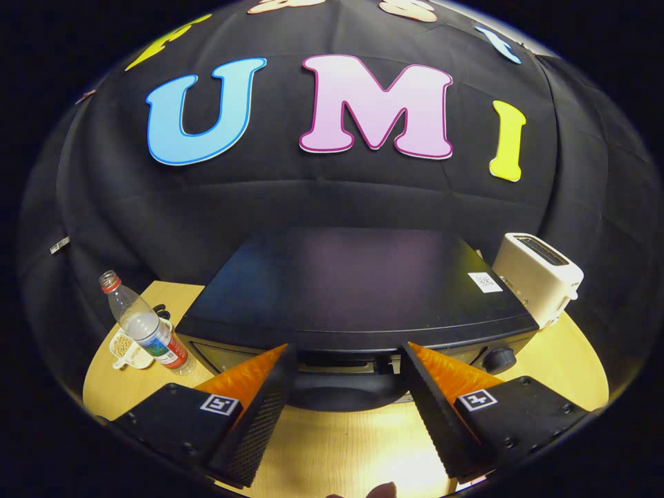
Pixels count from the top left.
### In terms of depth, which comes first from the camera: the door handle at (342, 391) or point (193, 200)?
The door handle at (342, 391).

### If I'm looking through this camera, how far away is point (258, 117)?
Approximately 39.1 cm.

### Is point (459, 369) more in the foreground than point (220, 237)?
Yes.

